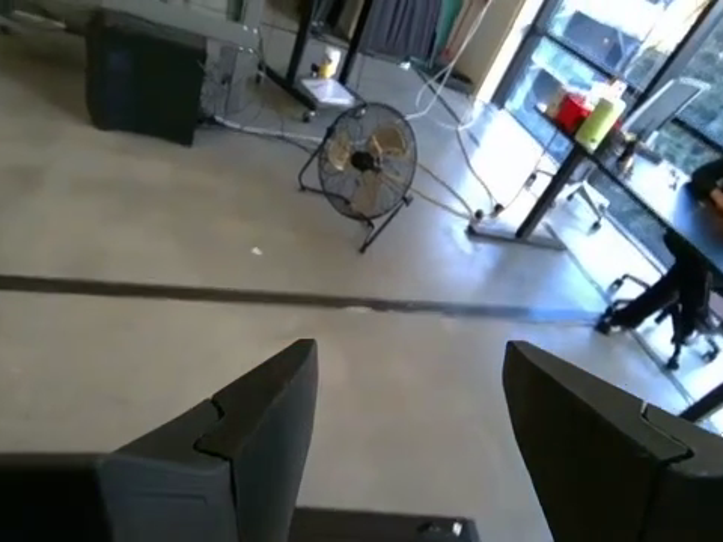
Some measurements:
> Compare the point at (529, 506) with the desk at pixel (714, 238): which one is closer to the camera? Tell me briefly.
The point at (529, 506) is closer to the camera.
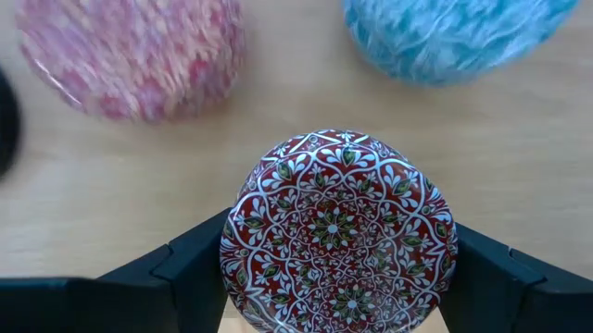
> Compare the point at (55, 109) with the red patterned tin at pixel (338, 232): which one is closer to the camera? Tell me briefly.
The red patterned tin at pixel (338, 232) is closer to the camera.
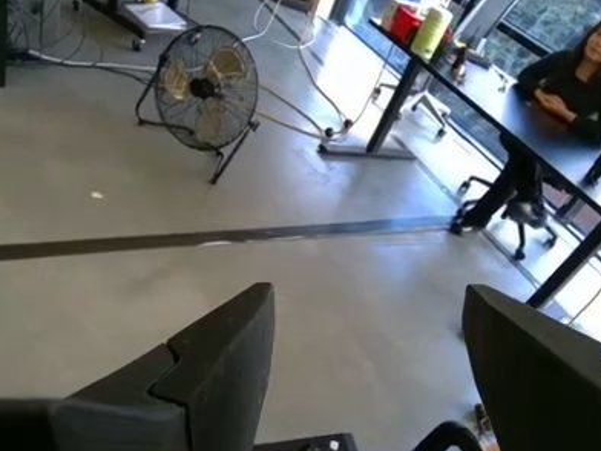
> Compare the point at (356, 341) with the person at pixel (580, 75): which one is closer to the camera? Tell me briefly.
The point at (356, 341) is closer to the camera.
